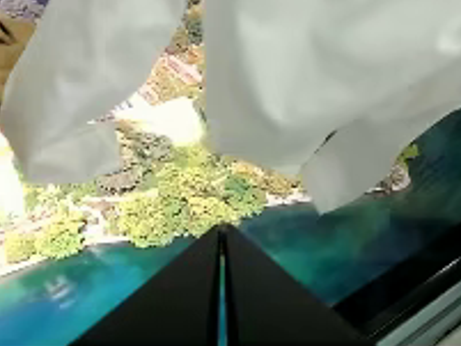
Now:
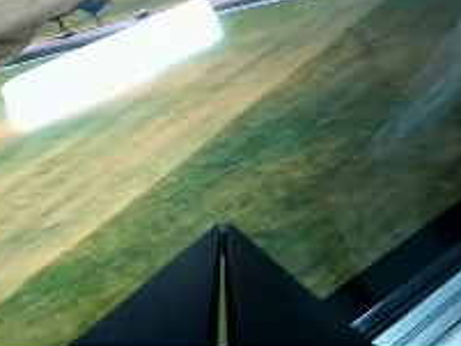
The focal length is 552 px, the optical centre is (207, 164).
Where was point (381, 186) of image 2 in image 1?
[325, 246]
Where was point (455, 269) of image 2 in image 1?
[392, 325]
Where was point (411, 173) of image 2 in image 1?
[352, 236]
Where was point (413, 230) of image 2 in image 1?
[354, 287]
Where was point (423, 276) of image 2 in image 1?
[363, 329]
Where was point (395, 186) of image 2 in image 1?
[338, 247]
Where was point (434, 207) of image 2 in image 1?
[373, 267]
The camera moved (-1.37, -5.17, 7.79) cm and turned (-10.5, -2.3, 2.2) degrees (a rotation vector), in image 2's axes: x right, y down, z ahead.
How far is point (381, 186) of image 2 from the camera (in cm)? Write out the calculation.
In image 1: (325, 246)
Lens distortion: small
Corrected for the turn = (325, 246) rotated by (10.5, 2.3, -2.2) degrees = (348, 140)
Disparity in y = 140 - 186 = -46 px
Pixels from centre = 140 - 164 = -24 px
Depth = (focal length * move down - pixels from centre * move ahead) / disparity = (552 * (-5.17) - (-24) * 7.79) / (-46) = (-2853.84 - (-186.96)) / (-46) = -2666.88 / (-46) = 58.0 cm
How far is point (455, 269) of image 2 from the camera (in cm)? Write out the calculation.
In image 1: (392, 325)
Lens distortion: small
Corrected for the turn = (392, 325) rotated by (10.5, 2.3, -2.2) degrees = (414, 214)
Disparity in y = 214 - 269 = -55 px
Pixels from centre = 214 - 164 = 50 px
Depth = (focal length * move down - pixels from centre * move ahead) / disparity = (552 * (-5.17) - 50 * 7.79) / (-55) = (-2853.84 - 389.5) / (-55) = -3243.34 / (-55) = 59.0 cm
